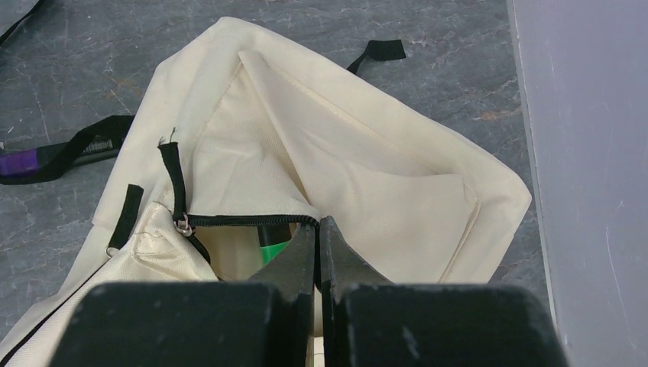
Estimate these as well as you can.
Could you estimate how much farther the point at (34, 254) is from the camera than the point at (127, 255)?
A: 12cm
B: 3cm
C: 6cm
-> A: 12cm
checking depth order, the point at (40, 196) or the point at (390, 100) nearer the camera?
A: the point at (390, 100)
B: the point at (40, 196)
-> A: the point at (390, 100)
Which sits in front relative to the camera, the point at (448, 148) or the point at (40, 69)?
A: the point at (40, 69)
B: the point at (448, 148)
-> B: the point at (448, 148)
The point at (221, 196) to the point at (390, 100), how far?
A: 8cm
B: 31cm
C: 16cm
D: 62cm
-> C: 16cm
